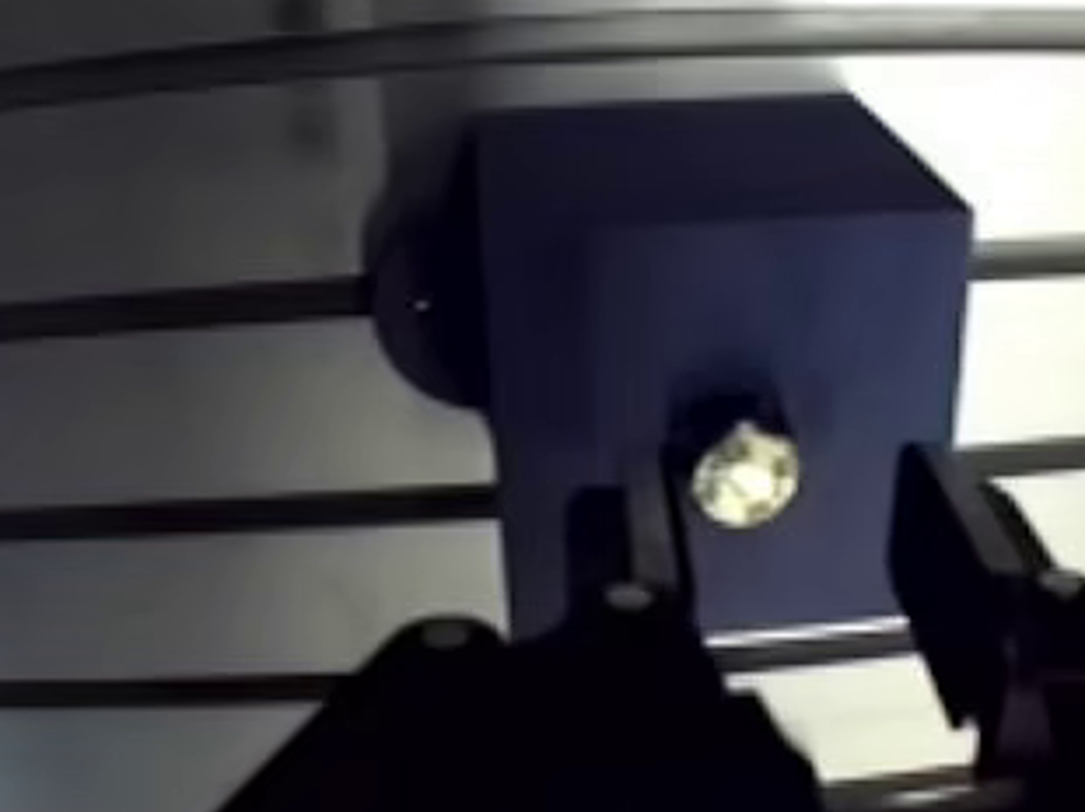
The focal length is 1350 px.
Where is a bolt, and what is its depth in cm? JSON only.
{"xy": [743, 474], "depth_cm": 20.2}
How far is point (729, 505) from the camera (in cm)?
20.5
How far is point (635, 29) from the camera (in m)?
0.255
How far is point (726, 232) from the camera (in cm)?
19.5
